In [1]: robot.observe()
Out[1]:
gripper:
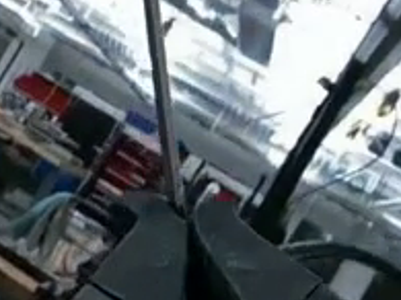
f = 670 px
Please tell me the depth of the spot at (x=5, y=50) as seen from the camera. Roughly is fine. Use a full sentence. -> The depth at the spot at (x=5, y=50) is 5.1 m.
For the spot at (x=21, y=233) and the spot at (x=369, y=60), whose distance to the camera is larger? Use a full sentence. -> Given the spot at (x=21, y=233) and the spot at (x=369, y=60), the farther one from the lens is the spot at (x=369, y=60).
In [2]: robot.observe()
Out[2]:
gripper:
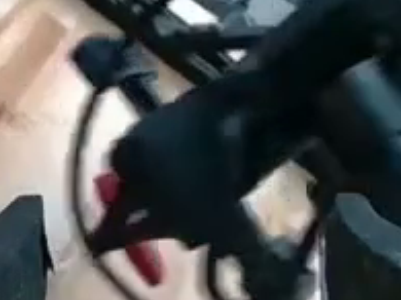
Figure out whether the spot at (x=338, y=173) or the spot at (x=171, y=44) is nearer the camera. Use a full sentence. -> The spot at (x=171, y=44) and the spot at (x=338, y=173) differ in depth, and the closer of them is the spot at (x=338, y=173).
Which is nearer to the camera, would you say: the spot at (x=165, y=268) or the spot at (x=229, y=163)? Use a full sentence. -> Of the spot at (x=165, y=268) and the spot at (x=229, y=163), the shallower in depth is the spot at (x=229, y=163).
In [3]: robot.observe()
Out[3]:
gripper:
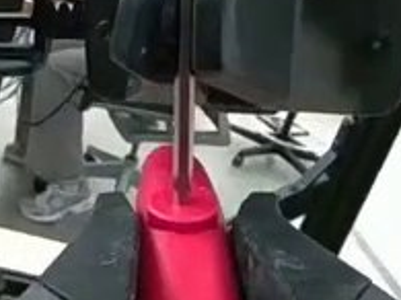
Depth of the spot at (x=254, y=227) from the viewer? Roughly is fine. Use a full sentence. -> The depth at the spot at (x=254, y=227) is 0.1 m.
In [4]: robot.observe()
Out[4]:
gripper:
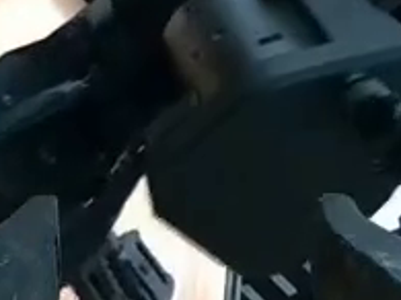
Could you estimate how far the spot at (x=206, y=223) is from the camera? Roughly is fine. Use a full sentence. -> From the lens, the spot at (x=206, y=223) is about 0.2 m away.
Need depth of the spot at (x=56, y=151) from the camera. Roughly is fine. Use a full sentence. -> The spot at (x=56, y=151) is at a depth of 0.2 m.
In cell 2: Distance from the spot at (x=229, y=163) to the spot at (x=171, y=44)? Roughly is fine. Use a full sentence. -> The distance separating the spot at (x=171, y=44) and the spot at (x=229, y=163) is roughly 0.4 m.
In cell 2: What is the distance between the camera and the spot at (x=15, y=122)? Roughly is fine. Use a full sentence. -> The spot at (x=15, y=122) appears at a camera distance of 0.5 m.
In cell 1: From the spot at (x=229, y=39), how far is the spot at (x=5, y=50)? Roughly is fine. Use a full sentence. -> The distance of the spot at (x=229, y=39) from the spot at (x=5, y=50) is about 1.8 m.
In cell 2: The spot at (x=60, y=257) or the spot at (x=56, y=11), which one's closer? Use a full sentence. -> Measured from the camera, the closer of the spot at (x=56, y=11) and the spot at (x=60, y=257) is the spot at (x=60, y=257).
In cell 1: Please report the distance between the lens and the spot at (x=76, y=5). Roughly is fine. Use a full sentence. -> The spot at (x=76, y=5) appears at a camera distance of 5.2 m.
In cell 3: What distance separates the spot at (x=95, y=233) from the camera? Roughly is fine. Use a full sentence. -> The camera sees the spot at (x=95, y=233) at a depth of 0.1 m.
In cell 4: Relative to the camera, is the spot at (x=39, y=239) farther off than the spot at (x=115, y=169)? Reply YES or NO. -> NO
